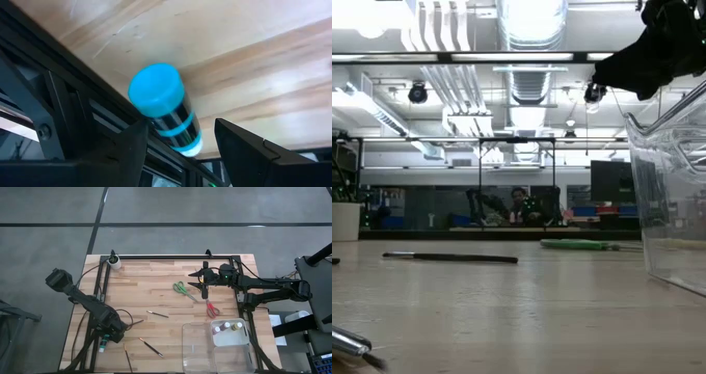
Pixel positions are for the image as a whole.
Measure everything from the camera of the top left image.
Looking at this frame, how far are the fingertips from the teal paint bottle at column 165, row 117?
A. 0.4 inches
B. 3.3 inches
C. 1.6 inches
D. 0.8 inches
D.
